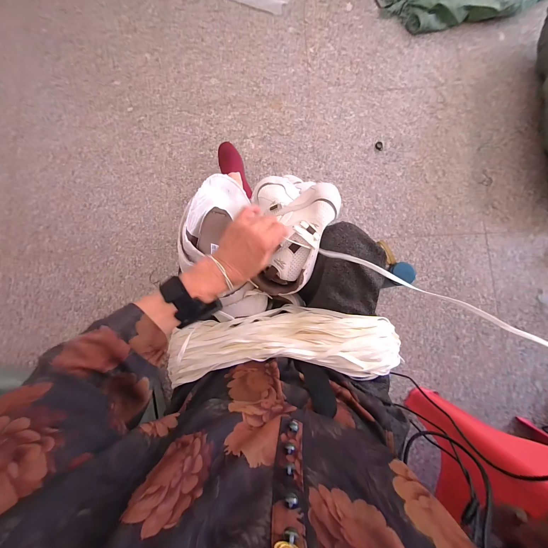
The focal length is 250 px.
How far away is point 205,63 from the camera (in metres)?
0.972

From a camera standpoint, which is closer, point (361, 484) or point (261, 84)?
point (361, 484)

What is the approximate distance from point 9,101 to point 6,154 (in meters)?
0.201

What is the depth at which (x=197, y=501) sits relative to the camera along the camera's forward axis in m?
0.178

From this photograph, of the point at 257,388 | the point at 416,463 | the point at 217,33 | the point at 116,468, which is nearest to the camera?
the point at 116,468

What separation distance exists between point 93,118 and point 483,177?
58.04 inches

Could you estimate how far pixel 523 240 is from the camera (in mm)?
888

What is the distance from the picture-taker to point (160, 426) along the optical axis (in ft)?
0.873

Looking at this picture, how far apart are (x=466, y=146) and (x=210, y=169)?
0.961 metres

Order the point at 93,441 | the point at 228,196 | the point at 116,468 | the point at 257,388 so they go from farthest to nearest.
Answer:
1. the point at 228,196
2. the point at 257,388
3. the point at 93,441
4. the point at 116,468

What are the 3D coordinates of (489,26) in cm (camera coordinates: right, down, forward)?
(85.7, -98.7, 98.3)

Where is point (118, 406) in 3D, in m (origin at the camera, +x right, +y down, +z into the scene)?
(-0.179, 0.153, 0.283)

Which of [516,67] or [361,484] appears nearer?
[361,484]

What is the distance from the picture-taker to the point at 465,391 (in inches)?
32.97

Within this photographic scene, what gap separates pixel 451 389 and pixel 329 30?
4.688 feet

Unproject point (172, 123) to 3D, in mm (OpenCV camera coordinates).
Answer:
(-389, -578, 946)

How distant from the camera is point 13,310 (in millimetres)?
856

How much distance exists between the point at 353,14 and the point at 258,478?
148.9 centimetres

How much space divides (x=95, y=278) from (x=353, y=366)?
3.005ft

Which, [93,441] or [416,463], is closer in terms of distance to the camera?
[93,441]

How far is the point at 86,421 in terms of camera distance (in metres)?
0.227

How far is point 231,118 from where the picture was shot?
3.117ft

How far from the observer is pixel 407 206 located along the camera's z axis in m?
0.904
